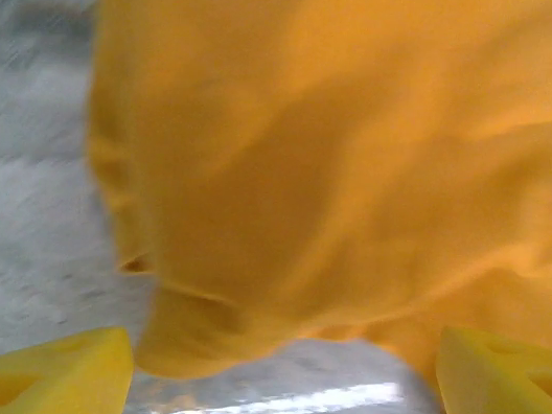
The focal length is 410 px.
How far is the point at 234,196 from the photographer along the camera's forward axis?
0.399 feet

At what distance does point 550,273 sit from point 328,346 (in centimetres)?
8.5

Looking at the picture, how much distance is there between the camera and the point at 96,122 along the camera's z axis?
0.395 ft

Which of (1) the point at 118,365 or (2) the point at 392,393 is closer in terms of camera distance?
(1) the point at 118,365

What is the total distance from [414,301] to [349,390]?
40 mm

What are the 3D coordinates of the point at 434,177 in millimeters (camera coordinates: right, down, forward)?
(52, -10, 135)

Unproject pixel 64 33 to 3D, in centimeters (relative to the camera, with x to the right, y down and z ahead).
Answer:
(-6.3, -5.1, 11.9)

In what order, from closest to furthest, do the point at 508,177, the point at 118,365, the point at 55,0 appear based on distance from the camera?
1. the point at 118,365
2. the point at 55,0
3. the point at 508,177

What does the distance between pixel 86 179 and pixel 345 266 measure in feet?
0.273

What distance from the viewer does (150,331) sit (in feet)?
0.413

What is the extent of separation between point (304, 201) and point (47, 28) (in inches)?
3.59

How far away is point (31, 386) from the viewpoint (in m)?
0.068

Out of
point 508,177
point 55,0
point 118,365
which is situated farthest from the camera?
point 508,177

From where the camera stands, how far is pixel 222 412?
13.4 centimetres

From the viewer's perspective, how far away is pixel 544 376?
7.0 centimetres

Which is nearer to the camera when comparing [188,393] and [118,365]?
[118,365]

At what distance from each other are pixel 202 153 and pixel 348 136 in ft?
0.147

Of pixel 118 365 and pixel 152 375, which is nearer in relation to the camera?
pixel 118 365

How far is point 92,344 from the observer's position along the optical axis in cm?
8.1

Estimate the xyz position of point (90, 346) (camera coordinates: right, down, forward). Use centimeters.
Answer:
(-3.6, 2.7, 8.0)

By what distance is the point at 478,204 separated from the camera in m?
0.137

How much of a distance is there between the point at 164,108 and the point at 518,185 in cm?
11.8

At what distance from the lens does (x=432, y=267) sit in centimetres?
13.5
